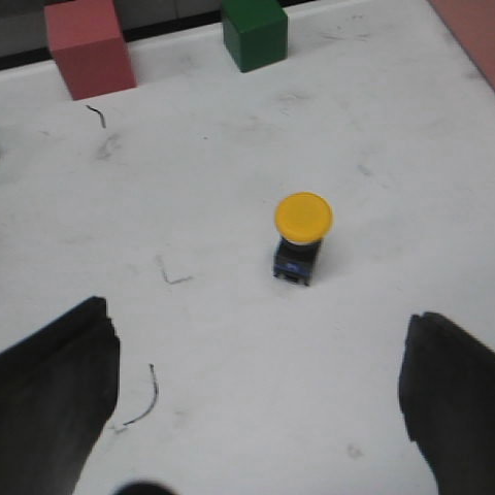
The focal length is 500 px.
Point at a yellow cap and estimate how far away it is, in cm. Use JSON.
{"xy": [304, 217], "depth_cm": 32.8}
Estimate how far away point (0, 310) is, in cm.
37.6
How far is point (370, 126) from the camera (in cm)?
46.2
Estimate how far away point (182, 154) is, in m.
0.448
